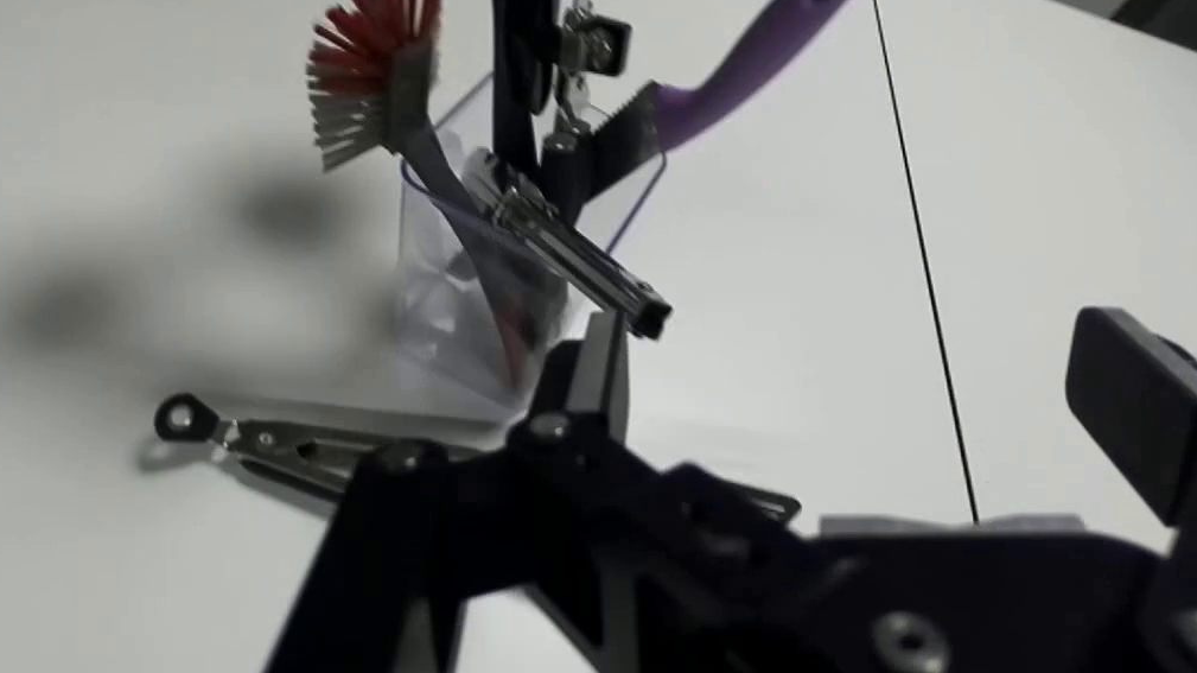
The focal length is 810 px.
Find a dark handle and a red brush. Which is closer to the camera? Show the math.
Dark handle: at (185, 419), depth: about 41.5 cm
Red brush: at (369, 69), depth: about 32.0 cm
Compare the depths: 32.0 < 41.5
Answer: red brush
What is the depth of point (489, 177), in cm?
42.9
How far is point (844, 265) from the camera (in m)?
0.665
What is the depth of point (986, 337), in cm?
66.8
